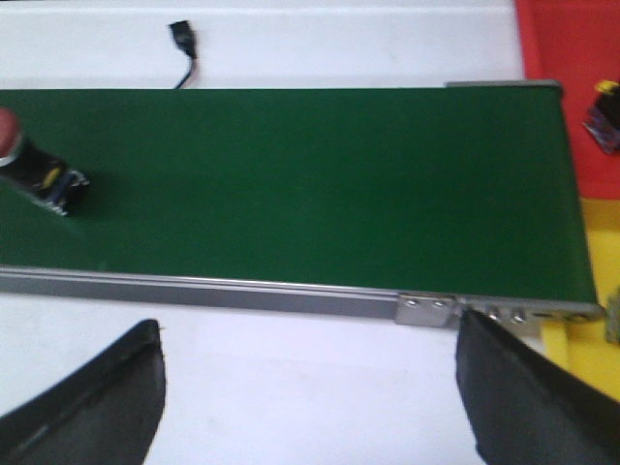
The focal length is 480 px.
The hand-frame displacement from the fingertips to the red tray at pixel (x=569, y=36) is 22.9 cm to the right, 7.5 cm up and 36.5 cm forward.
